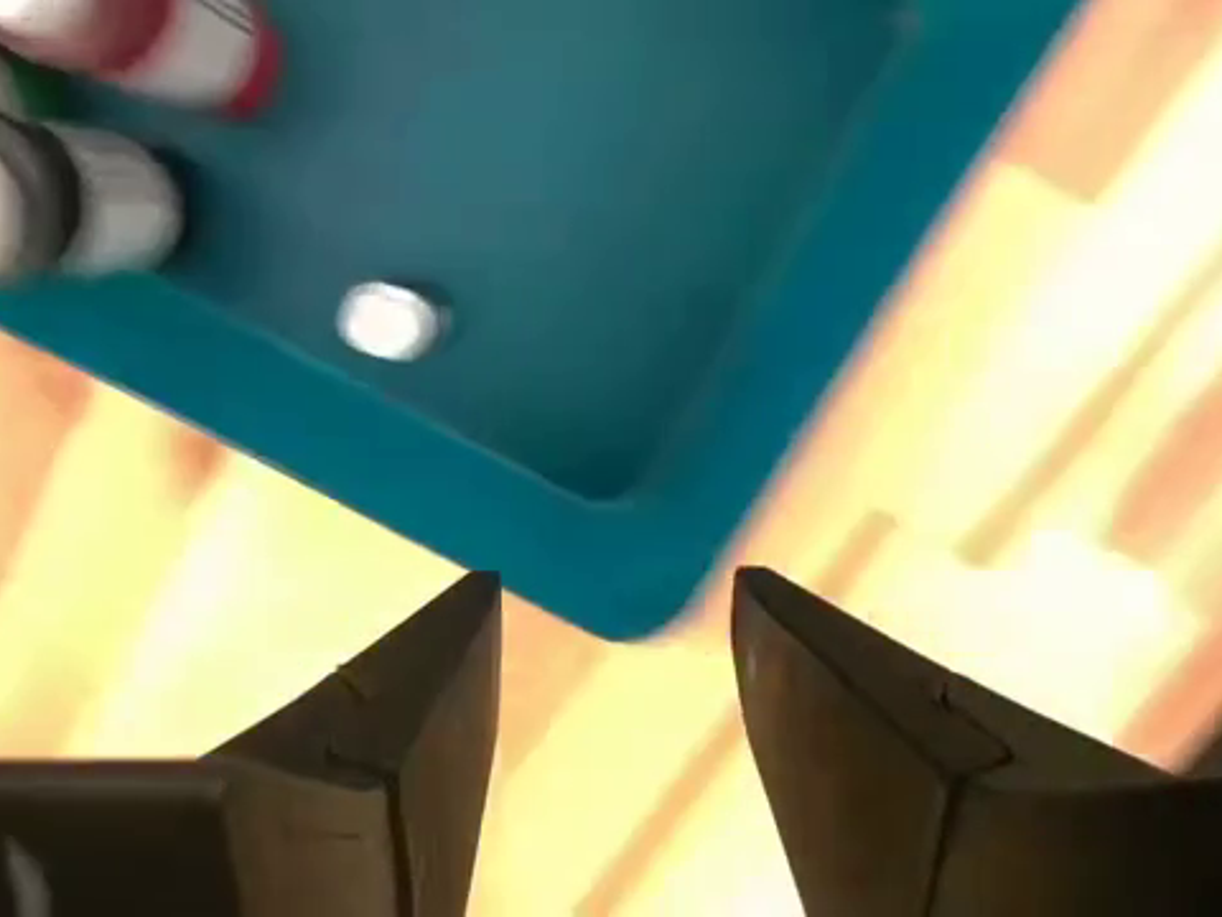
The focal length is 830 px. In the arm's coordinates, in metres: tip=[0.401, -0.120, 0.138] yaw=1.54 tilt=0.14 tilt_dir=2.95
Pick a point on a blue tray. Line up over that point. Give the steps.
Blue tray: pixel (653, 174)
Where the gripper would land: (572, 429)
Error right in the image ≈ 0.022 m
Error up in the image ≈ 0.073 m
Image right, in the arm's axes = (cos(yaw), sin(yaw)) = (cos(1.54), sin(1.54)) = (0.031, 1.000)
Image up, in the arm's axes = (-sin(yaw), cos(yaw)) = (-1.000, 0.031)
Move = error right · image right + error up · image up = 0.022 · (0.031, 1.000) + 0.073 · (-1.000, 0.031) = (-0.072, 0.024) m
Goal = tip + move = (0.401, -0.120) + (-0.072, 0.024) = (0.329, -0.096) m
Length of the move = √((-0.072)² + 0.024²) = 0.076 m
Lined up before the move (within 0.02 m)? 0.076 ≥ 0.02, so no
